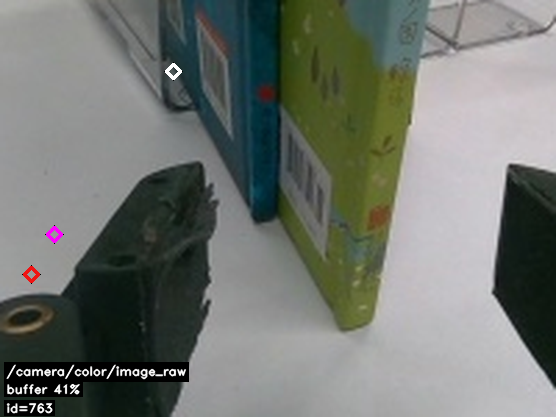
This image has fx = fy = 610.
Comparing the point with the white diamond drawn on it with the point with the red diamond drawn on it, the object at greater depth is the point with the white diamond drawn on it.
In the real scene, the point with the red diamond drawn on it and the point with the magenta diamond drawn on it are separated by 1.9 cm, point to point.
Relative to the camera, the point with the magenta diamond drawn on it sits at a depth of 21.5 cm.
